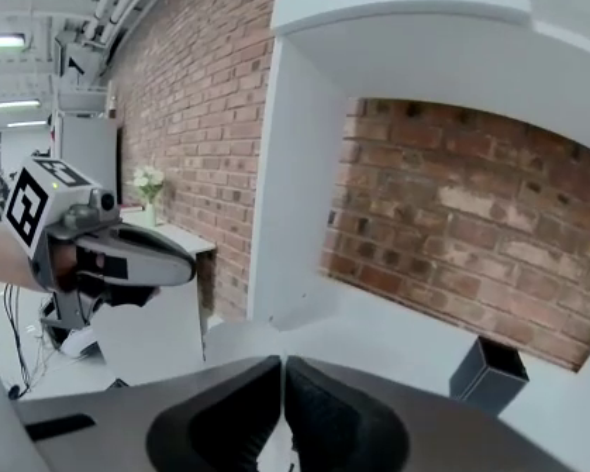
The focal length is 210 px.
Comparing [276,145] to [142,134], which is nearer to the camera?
[276,145]

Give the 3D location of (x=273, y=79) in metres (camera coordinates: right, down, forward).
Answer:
(-0.026, -0.212, 0.255)

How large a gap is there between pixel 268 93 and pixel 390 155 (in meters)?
0.327

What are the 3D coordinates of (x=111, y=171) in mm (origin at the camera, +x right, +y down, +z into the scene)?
(-1682, -636, 1562)

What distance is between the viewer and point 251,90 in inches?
26.00

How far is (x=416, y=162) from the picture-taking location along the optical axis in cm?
43.6

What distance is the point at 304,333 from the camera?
1.399 feet

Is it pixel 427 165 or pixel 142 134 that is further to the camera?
pixel 142 134

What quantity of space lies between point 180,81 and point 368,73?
42.09 inches

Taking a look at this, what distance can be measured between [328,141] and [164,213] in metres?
1.138

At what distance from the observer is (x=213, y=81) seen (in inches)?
29.93

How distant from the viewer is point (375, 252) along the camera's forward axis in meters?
0.522

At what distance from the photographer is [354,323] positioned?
1.556ft

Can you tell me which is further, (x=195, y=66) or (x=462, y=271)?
(x=195, y=66)

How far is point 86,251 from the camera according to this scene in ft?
0.459

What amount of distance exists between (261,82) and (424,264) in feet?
2.405

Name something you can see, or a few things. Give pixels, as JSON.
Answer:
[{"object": "tissue", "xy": [276, 451]}]

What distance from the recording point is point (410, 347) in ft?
1.316
